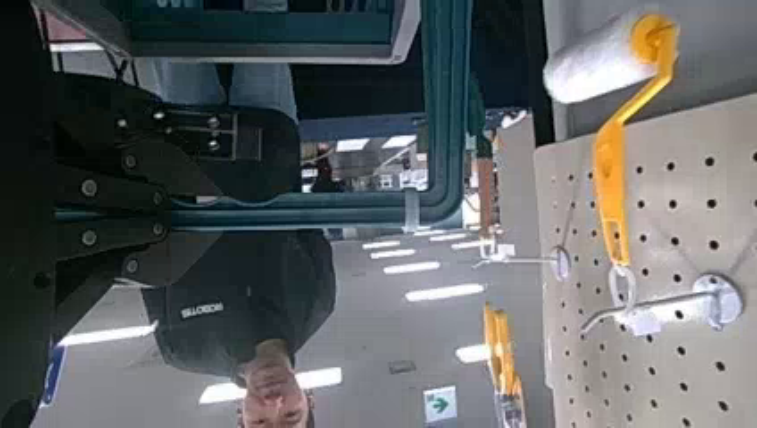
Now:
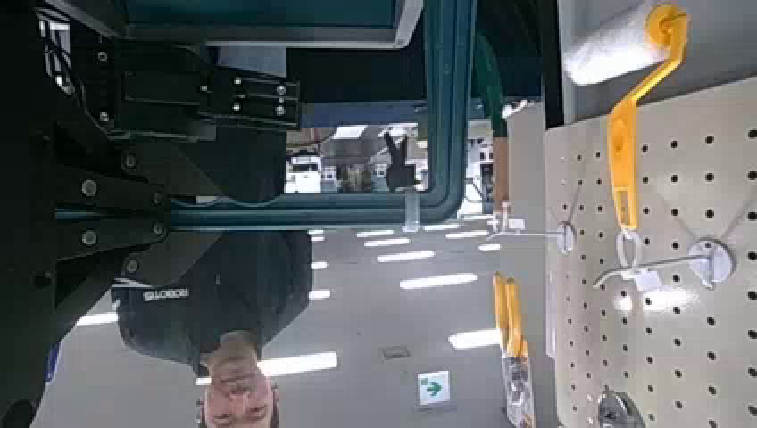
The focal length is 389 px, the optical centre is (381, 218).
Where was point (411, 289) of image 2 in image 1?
[417, 301]
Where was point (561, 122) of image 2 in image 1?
[552, 139]
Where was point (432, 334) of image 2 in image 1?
[439, 347]
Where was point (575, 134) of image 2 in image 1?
[566, 152]
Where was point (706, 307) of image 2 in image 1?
[714, 350]
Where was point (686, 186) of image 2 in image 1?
[686, 213]
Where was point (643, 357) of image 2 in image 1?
[647, 400]
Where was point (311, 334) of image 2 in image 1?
[316, 349]
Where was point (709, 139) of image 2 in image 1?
[709, 162]
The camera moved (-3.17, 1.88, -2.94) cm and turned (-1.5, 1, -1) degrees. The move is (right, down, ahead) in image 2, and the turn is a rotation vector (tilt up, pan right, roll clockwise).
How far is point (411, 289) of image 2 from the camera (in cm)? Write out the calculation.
Same point in image 1: (417, 301)
Lens distortion: small
With the camera's turn undone = (417, 301) rotated by (1.5, -1, 1) degrees = (409, 291)
Disparity in x = 409 - 411 = -2 px, too small to triangulate
Depth by eye ≈ 434.4 cm
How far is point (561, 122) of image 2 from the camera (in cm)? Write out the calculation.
Same point in image 1: (552, 139)
Lens distortion: small
With the camera's turn undone = (552, 139) rotated by (1.5, -1, 1) degrees = (546, 132)
Disparity in x = 546 - 561 = -15 px
Pixels from centre = 546 - 381 = 165 px
Depth = (focal length * move right - pixels from centre * move ahead) / disparity = (389 * (-3.17) - 165 * (-2.94)) / (-15) = (-1233.13 - (-485.1)) / (-15) = -748.03 / (-15) = 49.9 cm
